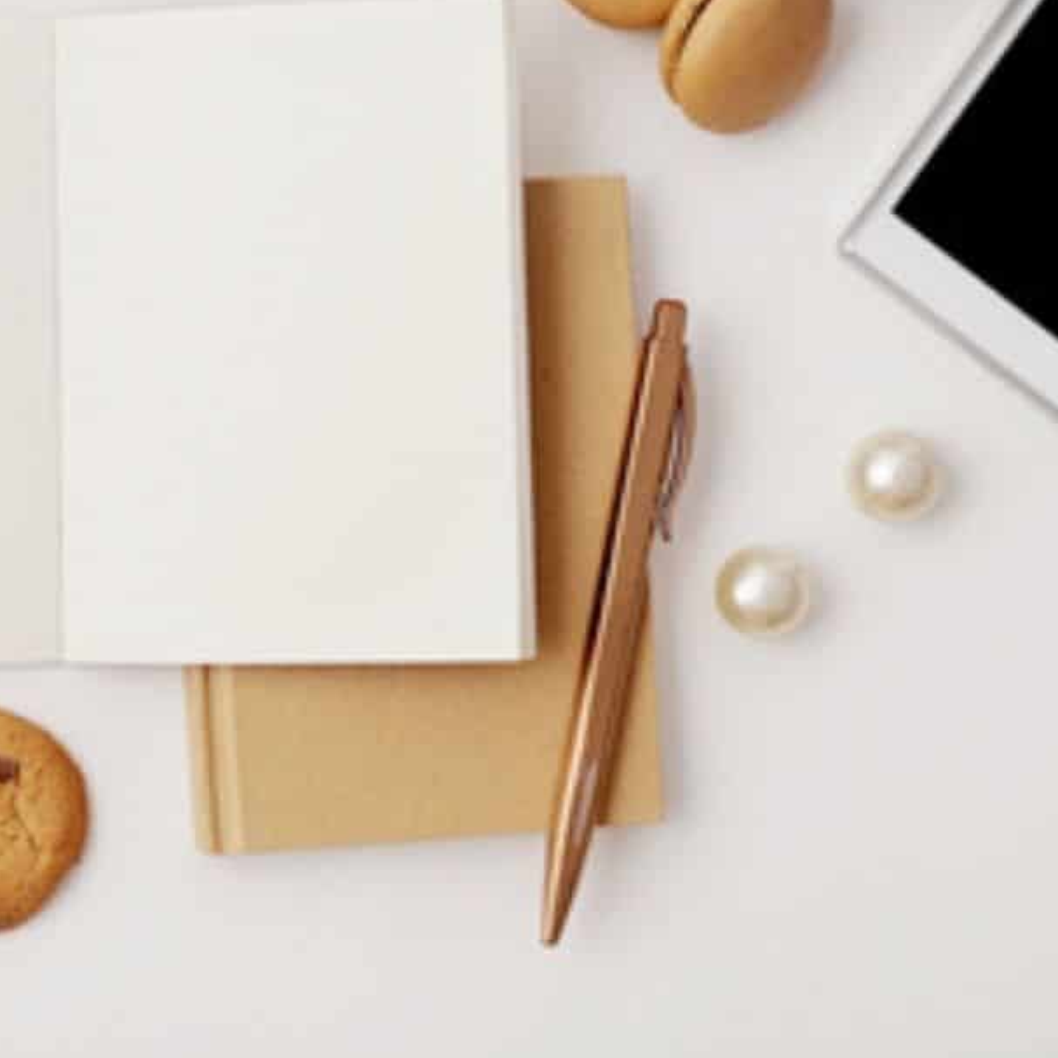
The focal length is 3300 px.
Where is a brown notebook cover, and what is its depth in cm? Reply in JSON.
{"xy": [462, 712], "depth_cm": 72.5}
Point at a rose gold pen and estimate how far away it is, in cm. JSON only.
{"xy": [619, 602], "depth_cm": 72.2}
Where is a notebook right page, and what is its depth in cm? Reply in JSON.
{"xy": [295, 337], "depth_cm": 72.1}
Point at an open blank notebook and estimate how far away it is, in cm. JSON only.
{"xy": [67, 340], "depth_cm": 72.7}
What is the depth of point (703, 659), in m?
0.739
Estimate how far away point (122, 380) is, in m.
0.724
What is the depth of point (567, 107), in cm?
74.6
